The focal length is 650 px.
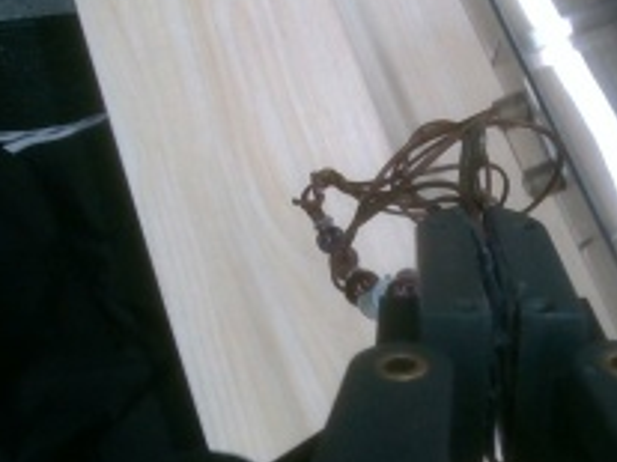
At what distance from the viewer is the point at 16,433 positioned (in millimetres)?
328

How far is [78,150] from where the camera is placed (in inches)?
15.57

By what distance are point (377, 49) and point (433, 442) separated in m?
0.25

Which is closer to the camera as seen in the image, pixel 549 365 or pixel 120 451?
pixel 549 365

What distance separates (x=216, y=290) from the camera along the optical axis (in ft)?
0.88

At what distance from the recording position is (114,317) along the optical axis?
0.36 meters

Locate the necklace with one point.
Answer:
(439, 177)

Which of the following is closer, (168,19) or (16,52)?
(168,19)

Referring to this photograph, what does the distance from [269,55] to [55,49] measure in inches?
10.45

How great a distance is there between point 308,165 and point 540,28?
0.13m

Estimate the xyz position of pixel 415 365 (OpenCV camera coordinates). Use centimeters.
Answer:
(1.2, 1.5, 7.3)

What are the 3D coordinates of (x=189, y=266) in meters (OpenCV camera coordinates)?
(-0.046, 0.014, 0.271)

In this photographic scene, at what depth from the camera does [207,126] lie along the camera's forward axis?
0.29 meters

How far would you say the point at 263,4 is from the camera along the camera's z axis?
30.0cm

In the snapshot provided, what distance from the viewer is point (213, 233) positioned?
274mm

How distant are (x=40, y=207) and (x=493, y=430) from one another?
326mm

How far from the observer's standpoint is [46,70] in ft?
1.61

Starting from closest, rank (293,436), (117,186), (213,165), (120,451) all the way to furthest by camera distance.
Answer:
(293,436) → (213,165) → (120,451) → (117,186)
